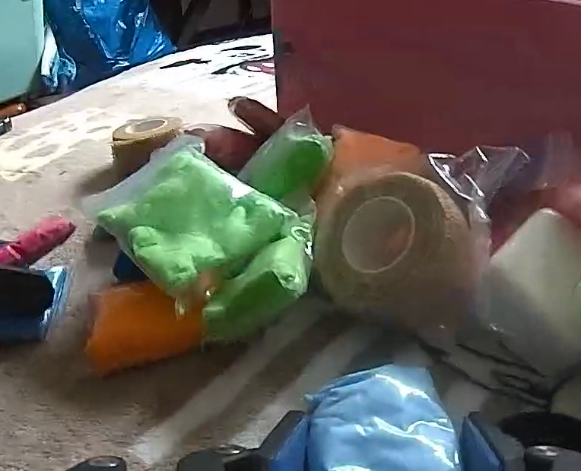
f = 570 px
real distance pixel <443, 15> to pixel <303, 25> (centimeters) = 8.7
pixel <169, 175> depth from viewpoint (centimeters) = 21.4
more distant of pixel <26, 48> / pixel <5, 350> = pixel <26, 48>
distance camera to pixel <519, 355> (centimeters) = 16.7
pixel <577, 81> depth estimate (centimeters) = 22.3
